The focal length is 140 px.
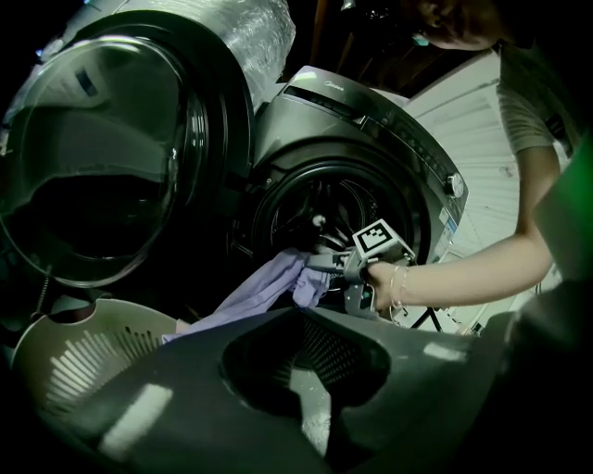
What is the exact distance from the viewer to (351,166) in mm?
260

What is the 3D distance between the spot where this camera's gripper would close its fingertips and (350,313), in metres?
0.141

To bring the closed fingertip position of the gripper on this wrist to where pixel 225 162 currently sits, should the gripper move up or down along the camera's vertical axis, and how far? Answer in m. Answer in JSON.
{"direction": "up", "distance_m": 0.173}

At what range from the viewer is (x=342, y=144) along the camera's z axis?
244 millimetres

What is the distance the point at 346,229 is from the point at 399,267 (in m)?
0.552

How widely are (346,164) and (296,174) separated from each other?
4.17 inches

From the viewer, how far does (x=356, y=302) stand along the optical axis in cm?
20.3

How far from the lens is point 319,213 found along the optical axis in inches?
28.47

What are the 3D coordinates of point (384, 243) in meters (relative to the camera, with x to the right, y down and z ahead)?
(0.135, 0.006, 0.198)

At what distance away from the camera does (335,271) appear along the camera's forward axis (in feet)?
0.885

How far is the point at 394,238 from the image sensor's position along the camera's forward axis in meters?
0.192

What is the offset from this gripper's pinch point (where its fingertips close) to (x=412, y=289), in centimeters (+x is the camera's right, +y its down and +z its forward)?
(14.7, 1.5, 4.2)

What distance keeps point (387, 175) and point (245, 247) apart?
0.363 meters

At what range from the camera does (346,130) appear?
0.761 ft

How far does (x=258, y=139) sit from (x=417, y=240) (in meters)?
0.436

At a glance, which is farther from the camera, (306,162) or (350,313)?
(306,162)

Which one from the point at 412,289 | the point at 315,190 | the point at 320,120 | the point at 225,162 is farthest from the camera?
the point at 315,190

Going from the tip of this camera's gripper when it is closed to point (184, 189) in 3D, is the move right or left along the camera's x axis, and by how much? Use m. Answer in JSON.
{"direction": "left", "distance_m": 0.162}

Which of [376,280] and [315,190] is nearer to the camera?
[376,280]

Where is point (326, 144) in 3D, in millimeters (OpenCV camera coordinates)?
(57, -189, 247)

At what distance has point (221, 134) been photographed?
0.525 ft

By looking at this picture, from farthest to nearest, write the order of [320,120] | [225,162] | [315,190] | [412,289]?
[315,190] → [320,120] → [225,162] → [412,289]

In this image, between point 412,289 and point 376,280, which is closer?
point 412,289

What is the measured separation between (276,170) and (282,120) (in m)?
0.110

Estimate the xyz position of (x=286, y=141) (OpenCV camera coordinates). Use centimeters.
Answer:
(-2.3, -19.6, 24.6)

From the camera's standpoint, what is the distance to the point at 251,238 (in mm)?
315

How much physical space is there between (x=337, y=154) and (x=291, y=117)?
12.6 centimetres
